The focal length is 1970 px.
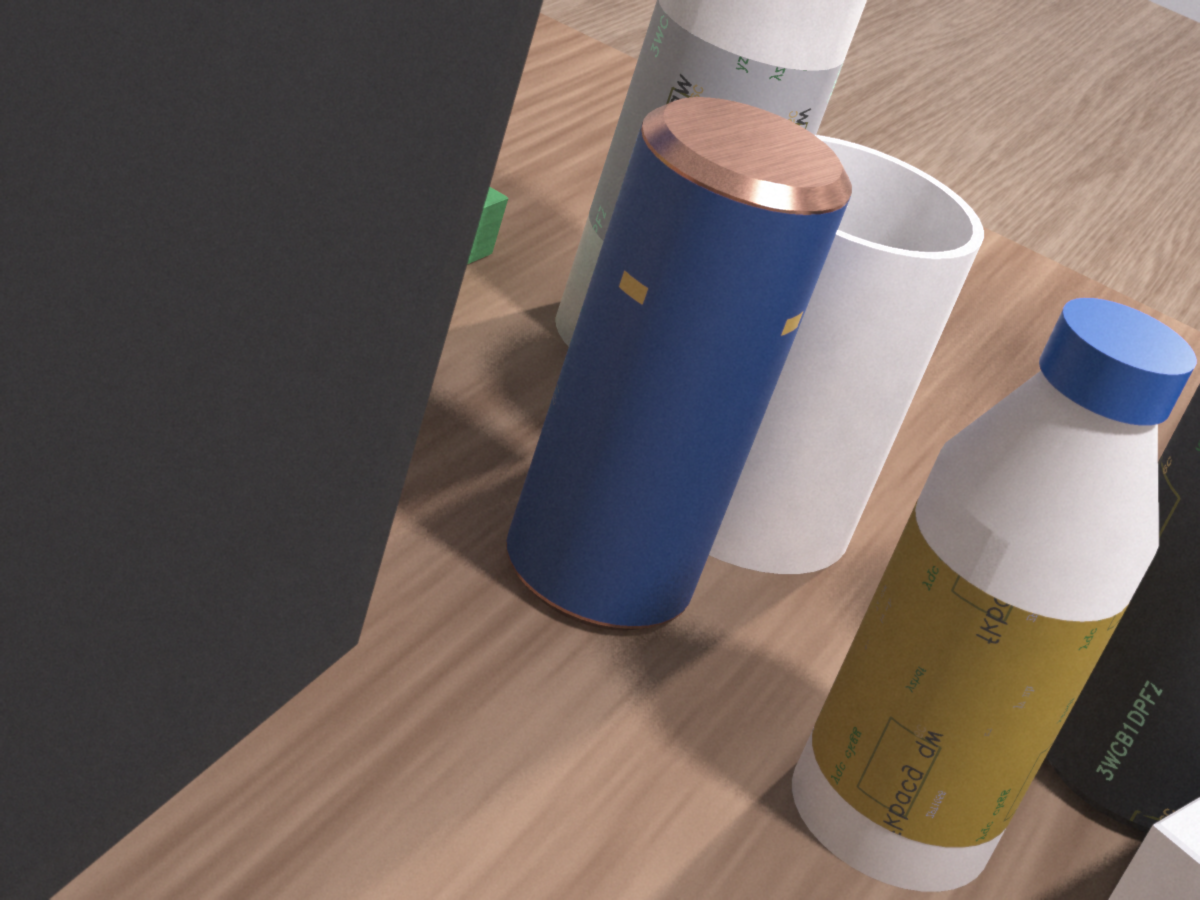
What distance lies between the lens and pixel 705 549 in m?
0.52

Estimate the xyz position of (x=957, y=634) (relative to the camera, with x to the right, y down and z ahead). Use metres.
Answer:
(0.079, 0.041, 0.435)

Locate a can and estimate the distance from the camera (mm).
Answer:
(674,359), 473 mm

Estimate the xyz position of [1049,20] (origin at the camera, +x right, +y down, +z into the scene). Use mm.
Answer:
(1002, -958, 4395)

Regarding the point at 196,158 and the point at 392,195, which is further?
the point at 392,195

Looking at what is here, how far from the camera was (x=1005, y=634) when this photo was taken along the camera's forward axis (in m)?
0.43

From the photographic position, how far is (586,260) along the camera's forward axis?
0.63 metres

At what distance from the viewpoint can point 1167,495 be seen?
48.4 centimetres

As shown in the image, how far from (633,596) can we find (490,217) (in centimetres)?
19.9

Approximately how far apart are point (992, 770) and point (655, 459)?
110 millimetres

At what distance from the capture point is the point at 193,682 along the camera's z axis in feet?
0.95

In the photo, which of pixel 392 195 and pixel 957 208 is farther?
pixel 957 208

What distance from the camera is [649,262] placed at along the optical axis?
0.47 m

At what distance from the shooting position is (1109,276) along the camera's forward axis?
3.24m

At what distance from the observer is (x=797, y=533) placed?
560 mm

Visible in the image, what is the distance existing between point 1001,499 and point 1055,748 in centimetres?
12.2

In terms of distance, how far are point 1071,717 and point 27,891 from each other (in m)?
0.31

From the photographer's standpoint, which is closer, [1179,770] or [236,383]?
[236,383]
